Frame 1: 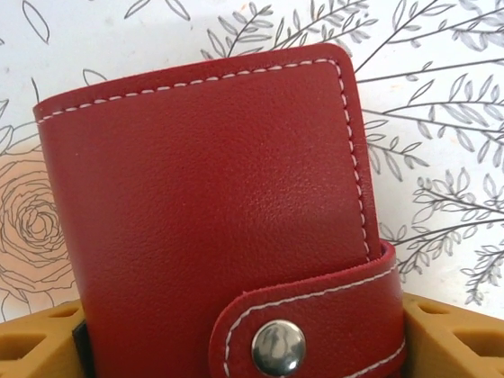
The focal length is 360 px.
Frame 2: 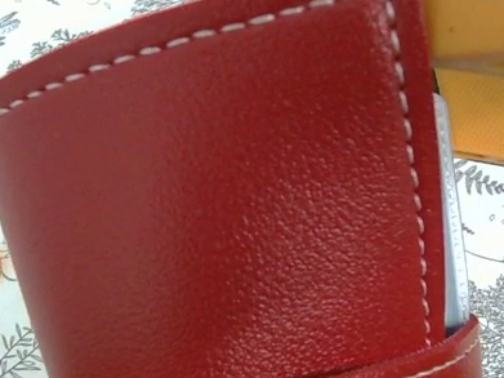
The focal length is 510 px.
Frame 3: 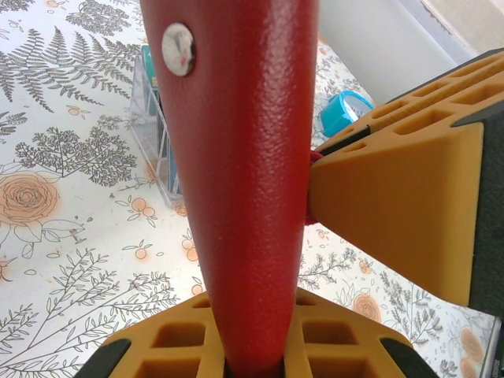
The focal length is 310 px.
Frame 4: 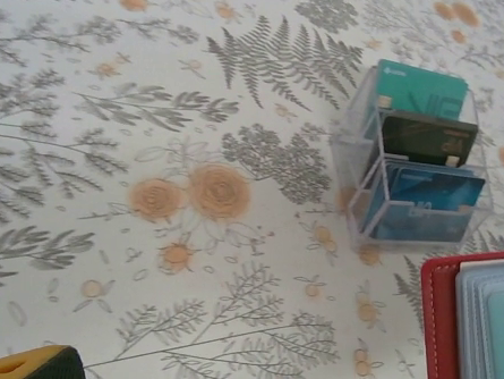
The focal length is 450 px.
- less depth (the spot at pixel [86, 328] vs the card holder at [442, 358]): The card holder at [442, 358]
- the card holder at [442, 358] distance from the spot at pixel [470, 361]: 1.0 centimetres
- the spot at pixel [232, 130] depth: 32.4 centimetres
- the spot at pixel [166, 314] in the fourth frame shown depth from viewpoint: 25.0 centimetres
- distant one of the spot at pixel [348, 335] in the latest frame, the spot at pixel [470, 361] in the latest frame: The spot at pixel [348, 335] in the latest frame
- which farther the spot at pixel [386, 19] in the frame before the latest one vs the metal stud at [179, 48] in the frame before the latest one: The spot at pixel [386, 19] in the frame before the latest one
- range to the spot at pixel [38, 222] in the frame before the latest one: 21.2 centimetres
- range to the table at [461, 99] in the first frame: 9.9 centimetres
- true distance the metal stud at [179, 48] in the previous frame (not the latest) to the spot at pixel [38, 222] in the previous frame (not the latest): 22.2 centimetres
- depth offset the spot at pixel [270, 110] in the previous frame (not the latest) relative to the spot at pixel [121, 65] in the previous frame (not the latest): -28.6 centimetres
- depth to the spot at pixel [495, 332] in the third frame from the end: 21.2 centimetres
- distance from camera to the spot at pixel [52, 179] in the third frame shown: 23.1 centimetres
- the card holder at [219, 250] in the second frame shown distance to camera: 5.4 centimetres
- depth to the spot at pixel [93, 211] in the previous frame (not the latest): 23.5 centimetres
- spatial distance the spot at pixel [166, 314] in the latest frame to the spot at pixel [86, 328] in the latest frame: 4.1 centimetres
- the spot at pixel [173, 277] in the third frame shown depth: 24.0 centimetres
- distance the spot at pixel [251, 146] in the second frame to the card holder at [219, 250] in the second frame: 1.1 centimetres
